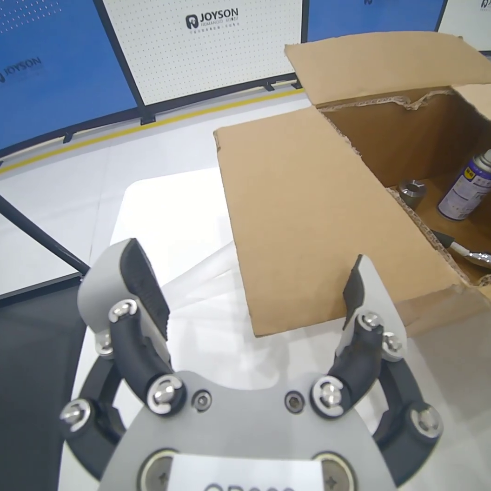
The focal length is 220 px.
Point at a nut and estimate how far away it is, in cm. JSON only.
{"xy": [412, 191], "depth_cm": 28.6}
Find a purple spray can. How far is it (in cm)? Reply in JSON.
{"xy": [474, 185], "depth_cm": 25.7}
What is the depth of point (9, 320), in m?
0.52
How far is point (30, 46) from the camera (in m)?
1.37
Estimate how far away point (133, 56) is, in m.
1.60
